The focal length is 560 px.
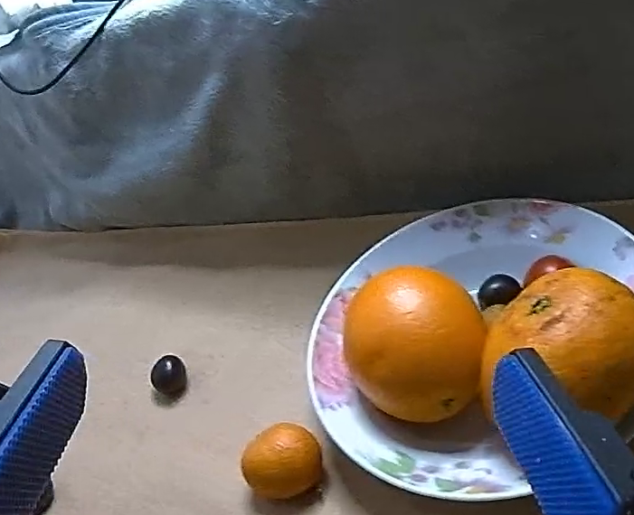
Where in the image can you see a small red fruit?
(549, 266)

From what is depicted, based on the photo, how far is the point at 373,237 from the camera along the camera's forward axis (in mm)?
356

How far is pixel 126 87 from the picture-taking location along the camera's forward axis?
363mm

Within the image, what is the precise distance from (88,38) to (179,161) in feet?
0.385

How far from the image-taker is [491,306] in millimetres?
264

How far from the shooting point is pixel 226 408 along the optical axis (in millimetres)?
302

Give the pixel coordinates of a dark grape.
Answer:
(499,291)

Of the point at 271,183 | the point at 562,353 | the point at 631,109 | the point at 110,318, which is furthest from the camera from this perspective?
the point at 110,318

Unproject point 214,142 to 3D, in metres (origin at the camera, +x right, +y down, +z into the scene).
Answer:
(-0.066, -0.074, 0.349)

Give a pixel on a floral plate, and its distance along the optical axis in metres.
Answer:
(418, 465), 0.217 metres

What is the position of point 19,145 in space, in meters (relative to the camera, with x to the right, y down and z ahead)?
(-0.280, -0.101, 0.464)

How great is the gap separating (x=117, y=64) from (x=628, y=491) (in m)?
0.383

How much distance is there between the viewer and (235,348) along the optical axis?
0.337 metres

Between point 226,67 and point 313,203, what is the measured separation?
0.105m

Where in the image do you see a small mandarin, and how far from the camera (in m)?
(282, 461), 0.234 m

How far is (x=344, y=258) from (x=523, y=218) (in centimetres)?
11.7

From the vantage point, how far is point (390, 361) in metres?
0.224

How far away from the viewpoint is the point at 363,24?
0.904ft

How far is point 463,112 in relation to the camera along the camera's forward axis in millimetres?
293

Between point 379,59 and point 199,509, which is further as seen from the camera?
point 379,59

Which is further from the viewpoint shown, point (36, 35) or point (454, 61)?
point (36, 35)

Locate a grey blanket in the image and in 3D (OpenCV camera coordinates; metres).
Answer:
(463, 63), at (0.078, -0.101, 0.274)
